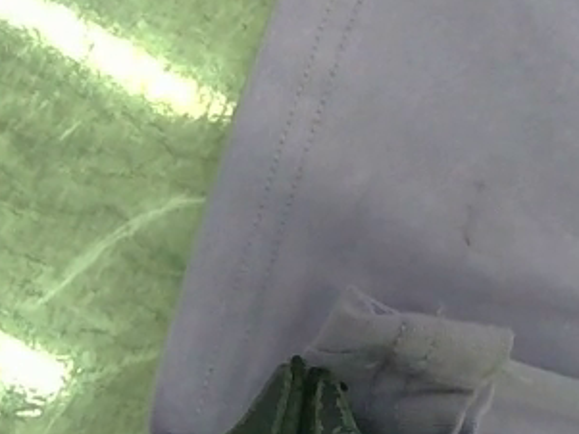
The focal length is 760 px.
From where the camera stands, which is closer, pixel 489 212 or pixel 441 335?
pixel 441 335

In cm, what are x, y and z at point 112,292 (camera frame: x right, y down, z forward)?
(-4.3, 1.9, 18.6)

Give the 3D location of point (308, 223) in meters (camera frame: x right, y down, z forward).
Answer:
(0.005, 0.002, 0.191)

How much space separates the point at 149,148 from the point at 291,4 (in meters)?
0.049

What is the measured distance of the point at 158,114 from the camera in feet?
0.607

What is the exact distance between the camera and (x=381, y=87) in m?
0.192

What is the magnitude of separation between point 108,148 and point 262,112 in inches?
1.49

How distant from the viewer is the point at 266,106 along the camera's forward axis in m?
0.188

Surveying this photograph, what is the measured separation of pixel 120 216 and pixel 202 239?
2.0cm

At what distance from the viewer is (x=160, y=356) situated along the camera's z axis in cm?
18.9

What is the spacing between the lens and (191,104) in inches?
7.32

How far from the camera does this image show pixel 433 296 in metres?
0.197

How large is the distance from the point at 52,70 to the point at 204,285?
0.061m

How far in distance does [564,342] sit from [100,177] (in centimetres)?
13.0

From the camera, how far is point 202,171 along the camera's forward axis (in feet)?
0.614

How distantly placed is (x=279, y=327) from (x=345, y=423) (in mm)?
81

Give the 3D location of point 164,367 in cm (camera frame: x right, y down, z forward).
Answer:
(-3.1, 3.8, 18.8)

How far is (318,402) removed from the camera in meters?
0.121

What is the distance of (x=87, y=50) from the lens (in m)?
0.182
